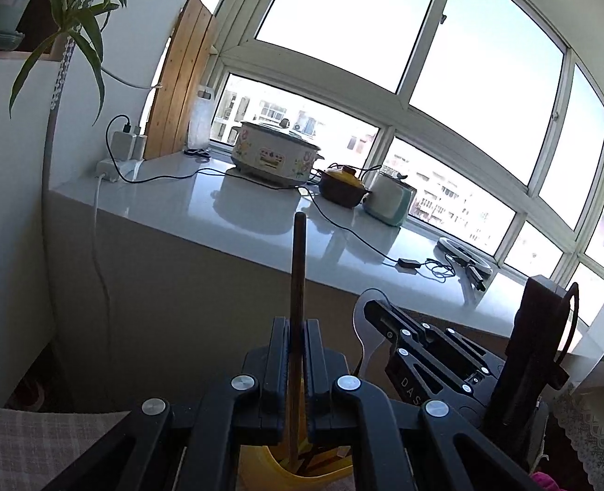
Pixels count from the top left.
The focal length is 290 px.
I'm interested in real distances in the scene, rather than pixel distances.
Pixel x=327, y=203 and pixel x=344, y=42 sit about 65 centimeters from each other.
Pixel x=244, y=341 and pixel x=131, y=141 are 42 centimeters apart.
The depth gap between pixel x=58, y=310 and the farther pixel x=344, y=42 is 49 centimeters.
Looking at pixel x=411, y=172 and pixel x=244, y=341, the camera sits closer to pixel x=244, y=341.
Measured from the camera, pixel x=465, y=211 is 120 centimeters away.
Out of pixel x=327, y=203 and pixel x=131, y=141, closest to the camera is pixel x=131, y=141.
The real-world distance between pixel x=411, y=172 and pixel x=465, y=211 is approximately 36 centimeters.
